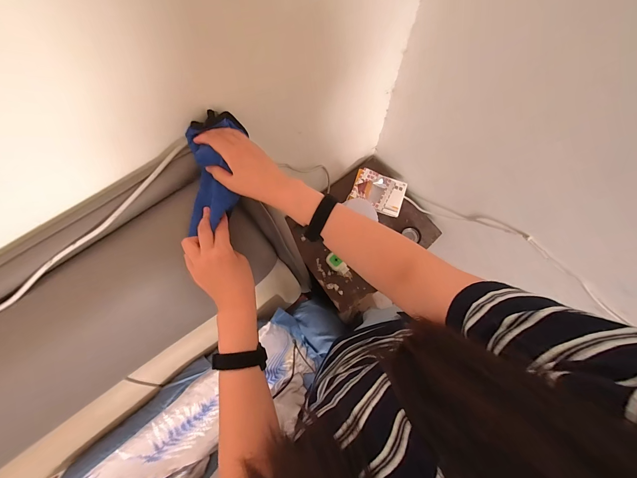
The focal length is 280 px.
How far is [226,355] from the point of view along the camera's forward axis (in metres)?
0.41

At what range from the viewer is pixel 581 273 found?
28.55 inches

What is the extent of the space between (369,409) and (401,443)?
0.04m

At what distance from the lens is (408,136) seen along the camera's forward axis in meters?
0.95

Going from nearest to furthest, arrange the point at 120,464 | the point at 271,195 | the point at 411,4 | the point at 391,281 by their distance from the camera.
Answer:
the point at 391,281, the point at 271,195, the point at 411,4, the point at 120,464

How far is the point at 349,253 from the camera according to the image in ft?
1.37

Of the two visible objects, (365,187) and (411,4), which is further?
(365,187)

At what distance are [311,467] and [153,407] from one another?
0.73 meters

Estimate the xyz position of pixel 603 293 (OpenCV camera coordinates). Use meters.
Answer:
(0.730, 0.141, 0.719)

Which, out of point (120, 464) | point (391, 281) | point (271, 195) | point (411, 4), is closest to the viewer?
point (391, 281)

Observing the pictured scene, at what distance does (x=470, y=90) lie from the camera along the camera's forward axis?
626mm

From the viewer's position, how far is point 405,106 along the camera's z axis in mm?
866

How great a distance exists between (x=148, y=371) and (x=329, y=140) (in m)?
0.82

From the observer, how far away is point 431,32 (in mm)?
622

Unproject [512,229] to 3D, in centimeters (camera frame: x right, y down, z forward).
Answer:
(55.7, -2.8, 80.8)

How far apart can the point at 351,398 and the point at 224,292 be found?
238mm

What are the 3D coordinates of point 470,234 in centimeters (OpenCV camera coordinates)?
(52.4, -1.7, 96.9)

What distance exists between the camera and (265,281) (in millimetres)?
753

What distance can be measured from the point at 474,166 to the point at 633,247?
372mm

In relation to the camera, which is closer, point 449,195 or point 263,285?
point 263,285

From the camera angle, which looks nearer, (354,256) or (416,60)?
(354,256)

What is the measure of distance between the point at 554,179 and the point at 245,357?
70.3 cm

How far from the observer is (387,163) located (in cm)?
113.5
